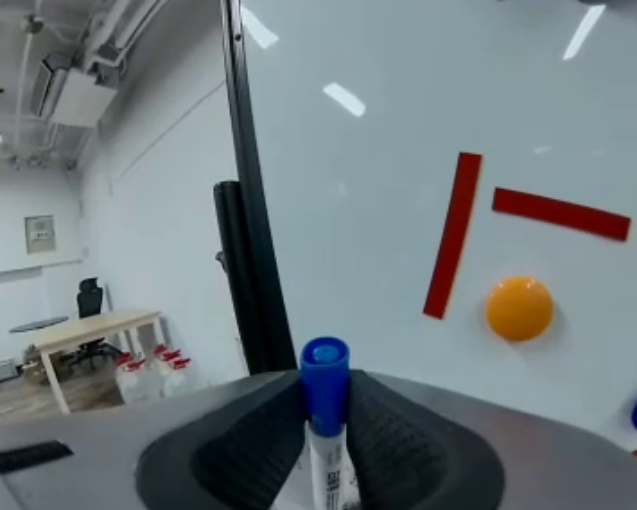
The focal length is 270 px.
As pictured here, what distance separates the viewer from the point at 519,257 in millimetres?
103

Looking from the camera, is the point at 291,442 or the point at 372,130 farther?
the point at 372,130

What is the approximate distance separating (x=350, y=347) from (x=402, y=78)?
152 mm

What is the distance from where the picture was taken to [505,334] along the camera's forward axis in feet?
0.345

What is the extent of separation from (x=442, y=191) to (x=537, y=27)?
0.308 ft

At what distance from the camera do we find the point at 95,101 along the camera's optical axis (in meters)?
2.156

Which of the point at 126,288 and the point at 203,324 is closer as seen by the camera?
the point at 203,324

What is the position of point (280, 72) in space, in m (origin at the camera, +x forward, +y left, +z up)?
(0.156, 0.026, 0.120)

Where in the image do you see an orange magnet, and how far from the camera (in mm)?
[519,307], 100 mm

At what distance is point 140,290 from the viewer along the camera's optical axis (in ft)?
8.140

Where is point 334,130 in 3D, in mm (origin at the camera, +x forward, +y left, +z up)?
(143, -9, 70)

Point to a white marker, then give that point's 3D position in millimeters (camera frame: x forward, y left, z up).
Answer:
(327, 451), at (105, -3, -87)

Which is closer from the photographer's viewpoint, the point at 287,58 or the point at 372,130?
the point at 372,130

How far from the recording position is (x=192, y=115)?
5.501 feet

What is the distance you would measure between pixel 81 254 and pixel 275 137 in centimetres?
510.5

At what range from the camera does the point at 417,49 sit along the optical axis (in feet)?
0.362

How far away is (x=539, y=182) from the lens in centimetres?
9.4

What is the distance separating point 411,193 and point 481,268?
49mm

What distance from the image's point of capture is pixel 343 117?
13.8 cm
